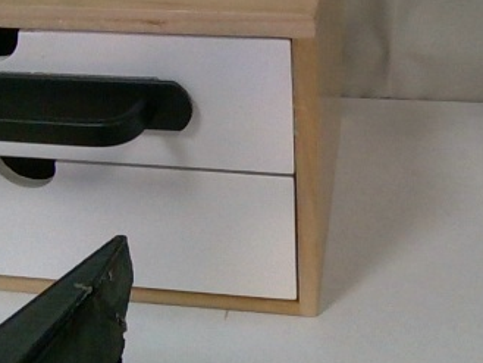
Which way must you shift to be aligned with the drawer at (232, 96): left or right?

Left.

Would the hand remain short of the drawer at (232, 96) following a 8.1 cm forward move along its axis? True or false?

True.

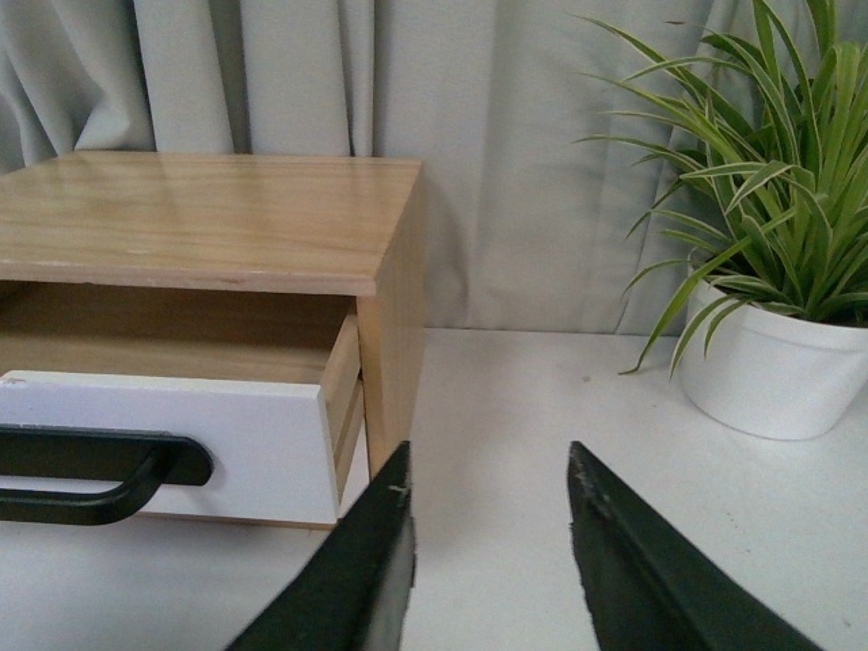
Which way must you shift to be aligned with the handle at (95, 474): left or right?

Left.

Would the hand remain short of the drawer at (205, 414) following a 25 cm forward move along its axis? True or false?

False.

